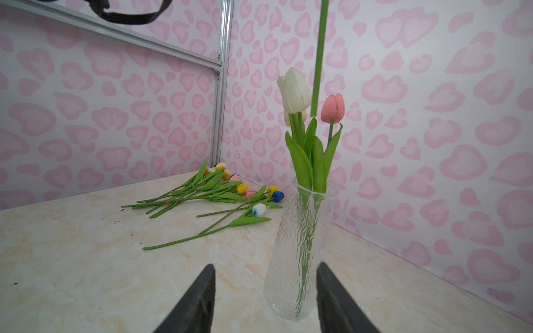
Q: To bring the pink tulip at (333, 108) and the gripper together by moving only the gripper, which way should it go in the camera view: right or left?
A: right
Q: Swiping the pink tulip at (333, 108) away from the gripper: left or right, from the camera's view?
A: right
